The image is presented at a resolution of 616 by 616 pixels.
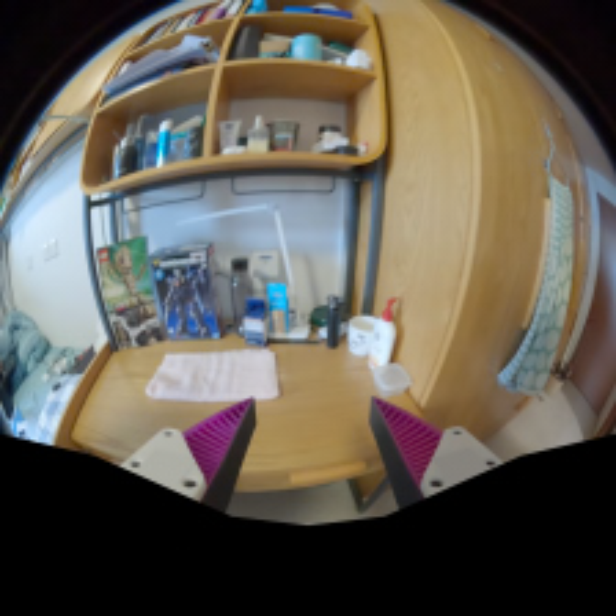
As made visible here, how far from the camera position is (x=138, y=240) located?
0.59m

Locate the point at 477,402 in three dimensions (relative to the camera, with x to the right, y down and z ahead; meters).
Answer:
(0.540, 0.307, 0.580)

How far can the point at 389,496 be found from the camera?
31.41 inches

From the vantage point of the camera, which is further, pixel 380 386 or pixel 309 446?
pixel 380 386

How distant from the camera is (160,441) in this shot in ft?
0.27

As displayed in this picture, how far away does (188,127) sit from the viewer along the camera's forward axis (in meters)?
0.42

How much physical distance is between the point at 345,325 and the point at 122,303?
30.40 inches

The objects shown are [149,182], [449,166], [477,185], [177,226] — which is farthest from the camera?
[177,226]

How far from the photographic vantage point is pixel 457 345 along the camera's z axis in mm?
419

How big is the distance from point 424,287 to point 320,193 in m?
0.51

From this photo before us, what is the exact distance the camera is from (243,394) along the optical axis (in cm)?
53.4

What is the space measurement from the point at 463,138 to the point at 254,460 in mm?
713

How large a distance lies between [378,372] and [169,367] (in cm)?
57.8

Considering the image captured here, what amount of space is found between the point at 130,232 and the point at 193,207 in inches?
11.33

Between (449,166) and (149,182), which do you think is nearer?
(449,166)

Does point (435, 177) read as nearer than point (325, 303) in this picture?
Yes

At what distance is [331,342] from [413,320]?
0.906 ft

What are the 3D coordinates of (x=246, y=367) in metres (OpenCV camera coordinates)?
(-0.169, 0.162, 0.625)

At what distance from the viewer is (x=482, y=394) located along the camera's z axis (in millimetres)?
564

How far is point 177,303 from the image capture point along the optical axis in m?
0.68

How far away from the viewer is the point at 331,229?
839 mm

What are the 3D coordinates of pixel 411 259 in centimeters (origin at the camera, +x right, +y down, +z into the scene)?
(24.0, -11.1, 52.1)

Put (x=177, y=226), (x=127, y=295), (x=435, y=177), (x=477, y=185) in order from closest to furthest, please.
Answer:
(x=477, y=185) → (x=435, y=177) → (x=127, y=295) → (x=177, y=226)
